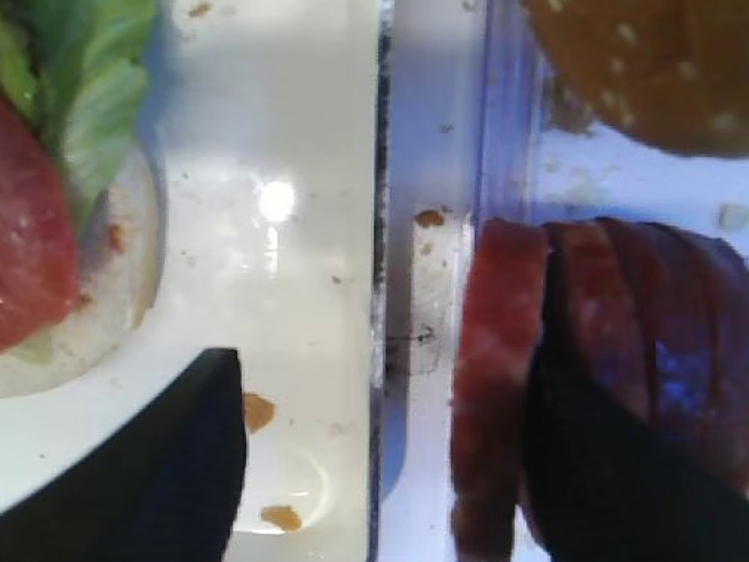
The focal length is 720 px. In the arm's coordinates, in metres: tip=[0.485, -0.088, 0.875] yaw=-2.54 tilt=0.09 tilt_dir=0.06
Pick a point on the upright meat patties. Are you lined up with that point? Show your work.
Upright meat patties: at (500, 378)
Where the gripper would land: (403, 262)
Error right in the image ~ 0.018 m
Error up in the image ~ 0.008 m, after correcting for the viewing angle (in raw pixels, the point is below the landing spot)
Image right, in the arm's axes = (cos(yaw), sin(yaw)) = (cos(-2.54), sin(-2.54)) = (-0.824, -0.566)
Image up, in the arm's axes = (-sin(yaw), cos(yaw)) = (0.566, -0.824)
Move = error right * image right + error up * image up = 0.018 * (-0.824, -0.566) + 0.008 * (0.566, -0.824) = (-0.010, -0.017) m
Goal = tip + move = (0.485, -0.088) + (-0.010, -0.017) = (0.475, -0.105) m
Distance to move = sqrt((-0.010)**2 + (-0.017)**2) = 0.01972 m
Lined up (within 0.02 m)? 0.01972 < 0.02, so yes
